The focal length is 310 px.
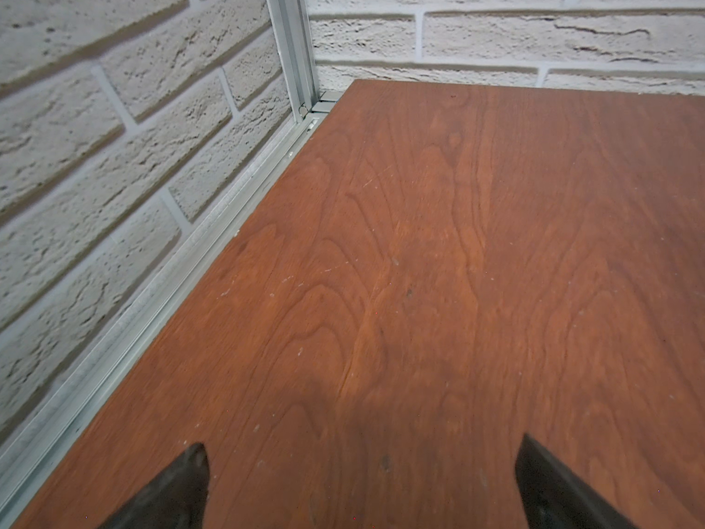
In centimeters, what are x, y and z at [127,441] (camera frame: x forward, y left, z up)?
(16.3, 11.7, -8.6)

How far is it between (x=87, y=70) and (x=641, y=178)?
16.34 inches

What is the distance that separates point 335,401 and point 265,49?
0.39m

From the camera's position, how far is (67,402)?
231 mm

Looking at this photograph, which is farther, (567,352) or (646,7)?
(646,7)

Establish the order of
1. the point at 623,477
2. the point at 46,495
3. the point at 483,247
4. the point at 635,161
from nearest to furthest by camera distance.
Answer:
1. the point at 623,477
2. the point at 46,495
3. the point at 483,247
4. the point at 635,161

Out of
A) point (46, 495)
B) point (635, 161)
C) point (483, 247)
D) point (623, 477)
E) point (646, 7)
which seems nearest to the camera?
point (623, 477)

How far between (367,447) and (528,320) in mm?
115

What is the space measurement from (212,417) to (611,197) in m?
0.31

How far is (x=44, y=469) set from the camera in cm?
20.9

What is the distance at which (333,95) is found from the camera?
449 mm

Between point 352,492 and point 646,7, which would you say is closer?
point 352,492

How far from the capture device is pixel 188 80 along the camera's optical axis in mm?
292

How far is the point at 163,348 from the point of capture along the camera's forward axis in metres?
0.20

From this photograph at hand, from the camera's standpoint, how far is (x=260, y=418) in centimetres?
16.2

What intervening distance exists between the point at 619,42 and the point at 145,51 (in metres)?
0.44

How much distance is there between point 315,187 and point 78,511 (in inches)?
9.47

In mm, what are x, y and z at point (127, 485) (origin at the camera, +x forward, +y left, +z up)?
(150, 108, -100)

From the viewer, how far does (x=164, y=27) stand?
0.866ft

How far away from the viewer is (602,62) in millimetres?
331

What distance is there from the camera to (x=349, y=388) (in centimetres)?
16.7

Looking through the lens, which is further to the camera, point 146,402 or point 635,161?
point 635,161

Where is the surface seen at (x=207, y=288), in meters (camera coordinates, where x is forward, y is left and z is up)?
(0.223, 0.102, -0.016)
